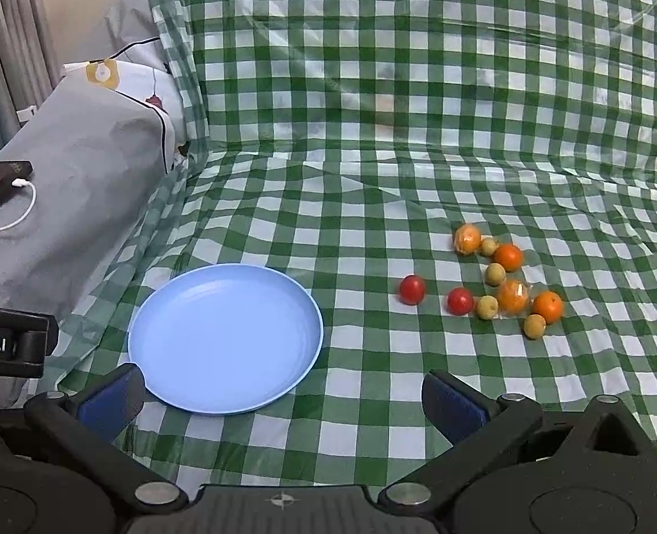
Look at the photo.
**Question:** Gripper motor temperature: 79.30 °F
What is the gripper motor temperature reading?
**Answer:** The gripper motor temperature is 79.30 °F.

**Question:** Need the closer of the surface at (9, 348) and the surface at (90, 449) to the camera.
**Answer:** The surface at (90, 449).

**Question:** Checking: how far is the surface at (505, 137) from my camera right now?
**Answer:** Roughly 28.6 inches.

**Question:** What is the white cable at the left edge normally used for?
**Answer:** Carrying power or data

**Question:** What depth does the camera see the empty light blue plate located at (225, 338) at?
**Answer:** Roughly 17.1 inches.

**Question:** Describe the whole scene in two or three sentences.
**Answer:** A green and white checked cloth covers the surface and rises up at the back. An empty blue plate sits on the left, and small round items that look like fruit and vegetables are scattered on the right. Dark gripper parts show along the bottom, and grey fabric is on the left.

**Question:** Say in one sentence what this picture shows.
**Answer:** A robot gripper is in front of an empty light blue plate and a group of small round red, orange and tan items on a green and white checked cloth.

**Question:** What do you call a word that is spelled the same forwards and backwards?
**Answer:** It is called a palindrome.

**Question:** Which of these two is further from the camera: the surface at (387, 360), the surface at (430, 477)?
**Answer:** The surface at (387, 360).

